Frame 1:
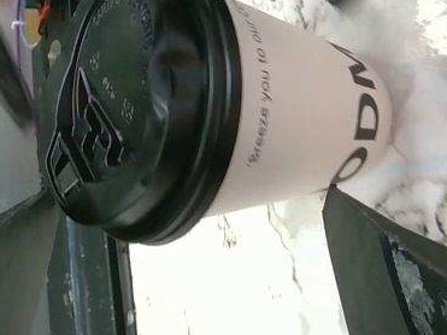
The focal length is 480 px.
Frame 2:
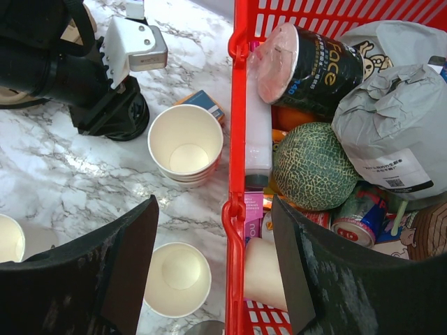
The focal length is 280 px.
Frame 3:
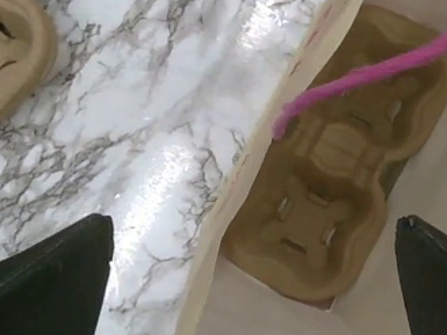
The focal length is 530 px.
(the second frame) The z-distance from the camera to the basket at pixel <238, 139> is 10 inches.
